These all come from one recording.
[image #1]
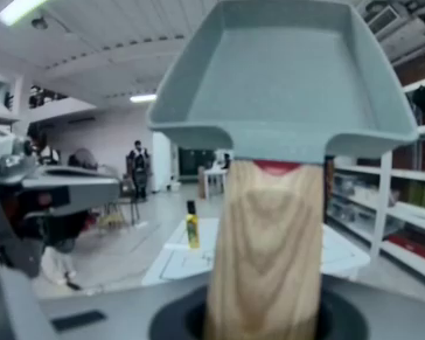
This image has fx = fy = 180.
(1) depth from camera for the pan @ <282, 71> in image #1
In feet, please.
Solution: 0.4 ft
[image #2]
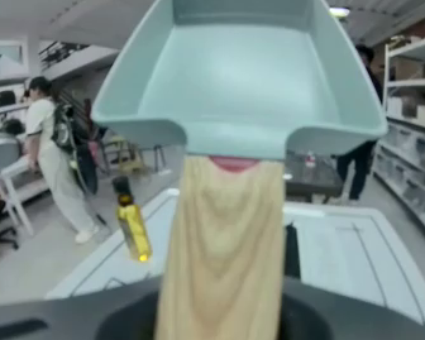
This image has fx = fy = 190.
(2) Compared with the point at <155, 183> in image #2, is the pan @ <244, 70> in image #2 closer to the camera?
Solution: Yes
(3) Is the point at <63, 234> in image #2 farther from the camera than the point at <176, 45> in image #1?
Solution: No
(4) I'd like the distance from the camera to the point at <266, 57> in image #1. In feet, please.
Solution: 0.5 ft
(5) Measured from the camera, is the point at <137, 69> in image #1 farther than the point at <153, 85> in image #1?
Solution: No
